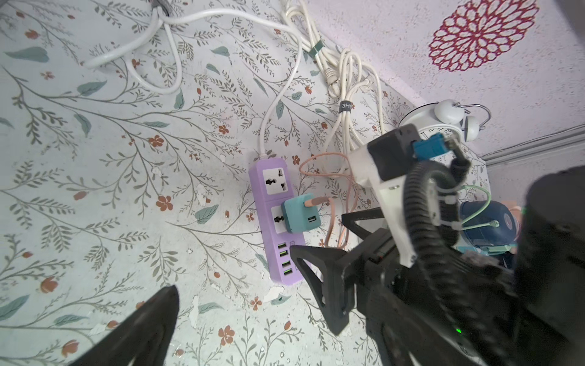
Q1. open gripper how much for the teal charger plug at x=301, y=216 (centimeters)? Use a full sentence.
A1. Measured across, the teal charger plug at x=301, y=216 comes to 4.3 cm.

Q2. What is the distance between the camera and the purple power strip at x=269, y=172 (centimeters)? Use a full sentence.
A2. Measured from the camera, the purple power strip at x=269, y=172 is 28.9 cm away.

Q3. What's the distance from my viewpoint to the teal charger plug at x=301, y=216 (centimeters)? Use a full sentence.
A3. The estimated depth of the teal charger plug at x=301, y=216 from the camera is 24.8 cm.

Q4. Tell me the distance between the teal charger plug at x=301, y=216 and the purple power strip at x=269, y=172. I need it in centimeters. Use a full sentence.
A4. Taking depth into account, the teal charger plug at x=301, y=216 and the purple power strip at x=269, y=172 are 7.8 cm apart.

